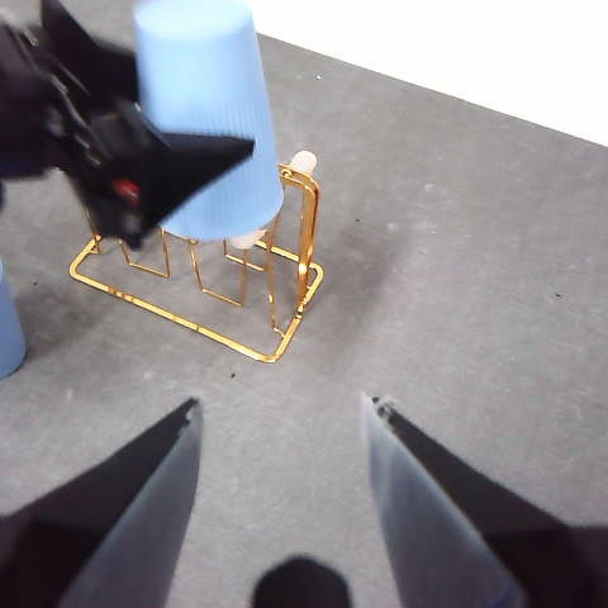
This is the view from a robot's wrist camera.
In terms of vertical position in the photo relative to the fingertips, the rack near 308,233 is further up.
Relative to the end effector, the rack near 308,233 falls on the right.
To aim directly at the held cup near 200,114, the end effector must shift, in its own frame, up.
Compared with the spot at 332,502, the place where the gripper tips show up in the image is higher.
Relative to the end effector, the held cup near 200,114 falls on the left.
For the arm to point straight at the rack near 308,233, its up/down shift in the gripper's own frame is 4.0 centimetres down.
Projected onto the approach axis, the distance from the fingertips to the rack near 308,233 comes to 32.5 centimetres.
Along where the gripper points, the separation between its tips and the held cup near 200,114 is 19.4 centimetres.
